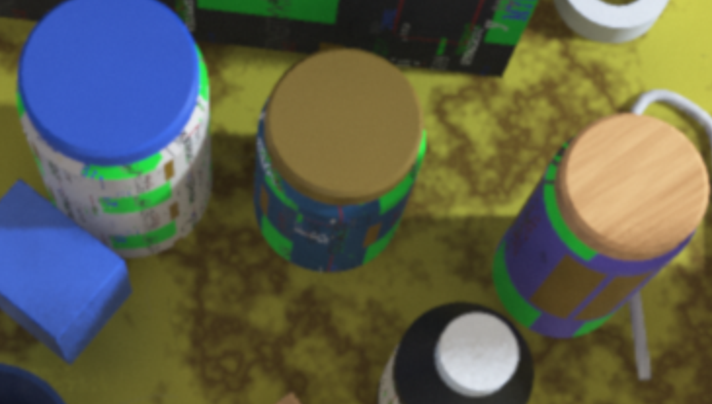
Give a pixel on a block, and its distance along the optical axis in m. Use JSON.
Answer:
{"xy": [43, 270], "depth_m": 0.629}

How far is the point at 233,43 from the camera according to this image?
72.7 centimetres

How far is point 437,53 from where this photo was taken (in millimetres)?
715

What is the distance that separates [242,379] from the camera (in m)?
0.680

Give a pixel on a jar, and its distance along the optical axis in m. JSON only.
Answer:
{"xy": [599, 223], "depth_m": 0.562}

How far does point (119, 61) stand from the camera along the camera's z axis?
1.866 feet

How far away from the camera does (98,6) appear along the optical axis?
22.64 inches
